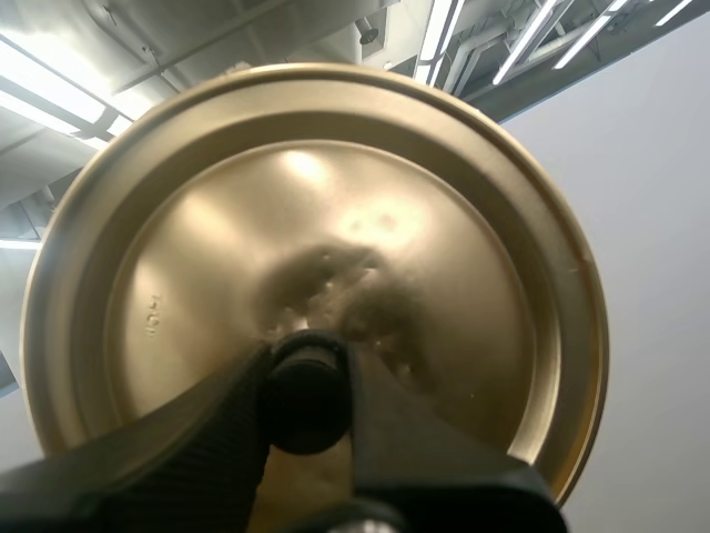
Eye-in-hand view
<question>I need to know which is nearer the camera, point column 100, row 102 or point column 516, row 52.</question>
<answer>Point column 100, row 102</answer>
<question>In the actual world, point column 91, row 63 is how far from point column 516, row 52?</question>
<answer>Roughly 2.85 meters</answer>
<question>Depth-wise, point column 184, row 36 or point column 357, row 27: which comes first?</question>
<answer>Point column 184, row 36</answer>
